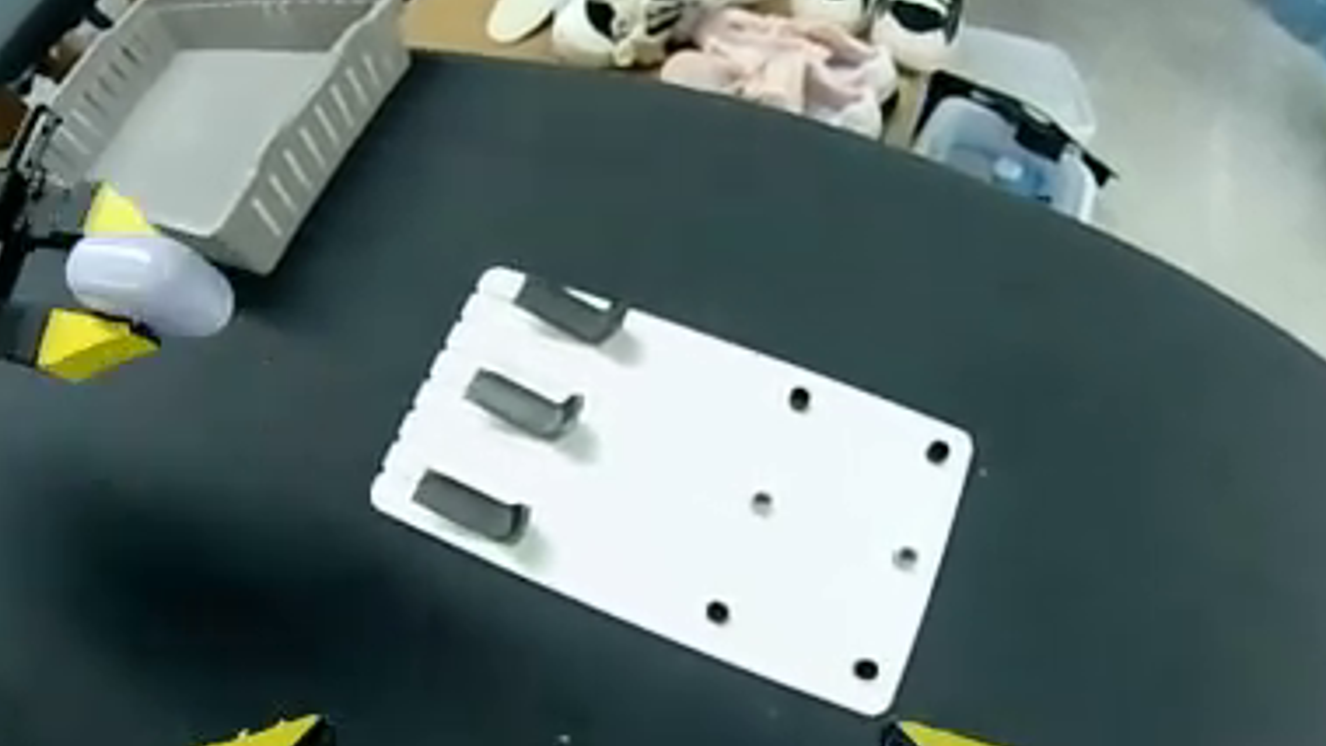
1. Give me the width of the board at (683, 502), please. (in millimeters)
159 mm
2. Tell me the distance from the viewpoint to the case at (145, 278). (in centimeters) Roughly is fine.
18 cm
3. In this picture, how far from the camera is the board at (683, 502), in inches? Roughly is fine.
15 in
